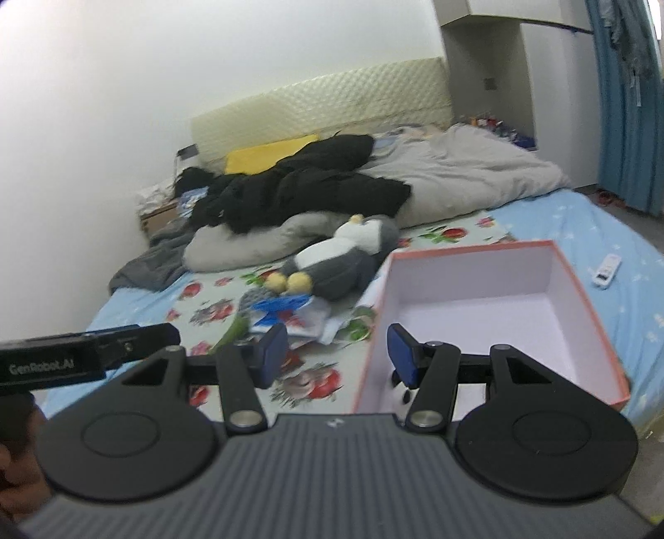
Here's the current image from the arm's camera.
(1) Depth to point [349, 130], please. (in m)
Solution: Roughly 1.948 m from the viewpoint.
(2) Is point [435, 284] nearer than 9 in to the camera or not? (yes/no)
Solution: No
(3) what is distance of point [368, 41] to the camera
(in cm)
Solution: The depth is 172.1 cm.
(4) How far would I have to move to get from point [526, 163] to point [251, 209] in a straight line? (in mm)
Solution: Estimated: 981 mm.
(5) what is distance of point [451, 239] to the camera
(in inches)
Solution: Around 29.4 in.
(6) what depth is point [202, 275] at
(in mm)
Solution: Looks like 893 mm.
